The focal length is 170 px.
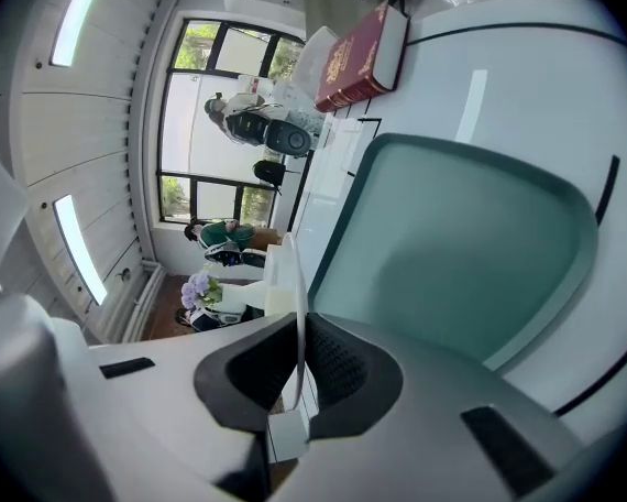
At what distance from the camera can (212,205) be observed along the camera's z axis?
273.2 cm

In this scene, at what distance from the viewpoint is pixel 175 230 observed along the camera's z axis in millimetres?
2494

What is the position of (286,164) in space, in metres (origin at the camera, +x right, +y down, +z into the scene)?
(-0.431, -1.389, 2.445)

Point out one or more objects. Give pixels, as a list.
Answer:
- plate [298,287]

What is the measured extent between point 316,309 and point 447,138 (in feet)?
1.14

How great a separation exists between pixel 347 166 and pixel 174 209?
3581 mm

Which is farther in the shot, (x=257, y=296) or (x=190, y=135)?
(x=190, y=135)

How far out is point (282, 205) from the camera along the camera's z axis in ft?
9.28

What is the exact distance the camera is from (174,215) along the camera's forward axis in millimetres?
2592

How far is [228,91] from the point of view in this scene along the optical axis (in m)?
1.69

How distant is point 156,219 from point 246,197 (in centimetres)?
181.9

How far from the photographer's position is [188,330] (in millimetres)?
2376

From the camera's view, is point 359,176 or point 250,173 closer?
point 359,176

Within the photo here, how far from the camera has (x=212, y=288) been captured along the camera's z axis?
465mm

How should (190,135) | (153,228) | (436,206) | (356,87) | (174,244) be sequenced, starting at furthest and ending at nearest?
(174,244)
(153,228)
(190,135)
(356,87)
(436,206)

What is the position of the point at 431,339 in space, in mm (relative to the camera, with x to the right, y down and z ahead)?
(107, 82, 126)

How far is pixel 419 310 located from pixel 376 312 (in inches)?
2.32

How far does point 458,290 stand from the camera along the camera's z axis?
112mm
